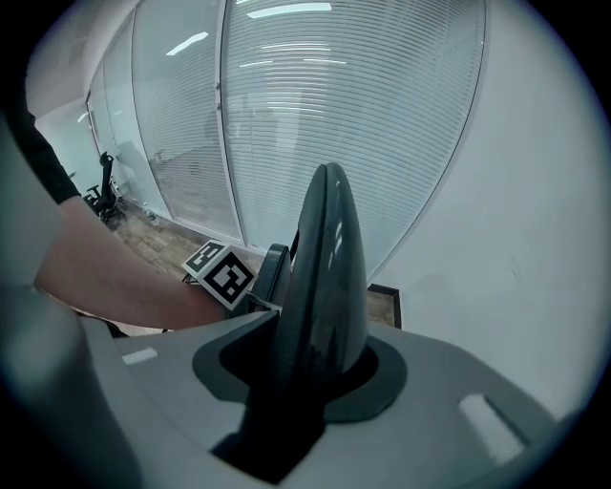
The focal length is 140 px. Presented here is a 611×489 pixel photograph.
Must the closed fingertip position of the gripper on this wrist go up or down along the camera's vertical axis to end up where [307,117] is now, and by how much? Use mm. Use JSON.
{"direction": "up", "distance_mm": 598}

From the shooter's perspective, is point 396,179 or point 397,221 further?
point 397,221

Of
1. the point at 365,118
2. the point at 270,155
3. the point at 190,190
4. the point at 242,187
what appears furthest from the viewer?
the point at 190,190

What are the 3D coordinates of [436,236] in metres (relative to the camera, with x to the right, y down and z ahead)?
(0.736, -0.032, 0.645)

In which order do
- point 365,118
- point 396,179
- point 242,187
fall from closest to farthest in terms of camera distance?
point 365,118, point 396,179, point 242,187

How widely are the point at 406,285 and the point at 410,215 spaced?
2.193 ft

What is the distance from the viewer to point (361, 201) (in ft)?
2.353

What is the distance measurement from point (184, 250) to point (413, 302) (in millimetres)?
2044

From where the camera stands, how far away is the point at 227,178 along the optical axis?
808 millimetres

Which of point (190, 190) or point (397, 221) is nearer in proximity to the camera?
point (397, 221)

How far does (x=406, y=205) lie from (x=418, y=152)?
272 millimetres

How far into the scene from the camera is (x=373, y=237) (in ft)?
2.780

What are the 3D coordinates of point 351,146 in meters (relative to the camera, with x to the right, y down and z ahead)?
(0.206, -0.425, 0.557)

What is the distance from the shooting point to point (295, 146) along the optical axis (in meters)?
0.622

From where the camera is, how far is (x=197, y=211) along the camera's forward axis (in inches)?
46.25

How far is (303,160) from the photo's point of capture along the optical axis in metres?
0.662

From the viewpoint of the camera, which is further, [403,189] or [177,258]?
[177,258]

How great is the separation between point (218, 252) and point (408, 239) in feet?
3.091

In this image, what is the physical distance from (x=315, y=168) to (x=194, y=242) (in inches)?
55.10

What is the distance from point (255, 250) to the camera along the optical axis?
124.9 cm

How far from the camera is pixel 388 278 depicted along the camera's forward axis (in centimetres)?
105.0

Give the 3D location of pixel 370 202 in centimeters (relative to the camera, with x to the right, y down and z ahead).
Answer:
(34.4, -20.7, 70.8)

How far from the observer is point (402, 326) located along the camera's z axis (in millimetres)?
897

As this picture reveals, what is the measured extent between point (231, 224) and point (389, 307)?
153.0 cm

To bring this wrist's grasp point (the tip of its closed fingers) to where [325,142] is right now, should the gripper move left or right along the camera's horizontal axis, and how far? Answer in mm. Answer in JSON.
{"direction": "right", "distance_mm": 96}

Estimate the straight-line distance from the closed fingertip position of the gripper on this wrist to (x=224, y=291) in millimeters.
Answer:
124

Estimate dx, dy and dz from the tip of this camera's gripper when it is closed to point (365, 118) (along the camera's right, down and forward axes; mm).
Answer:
(252, -560, 355)
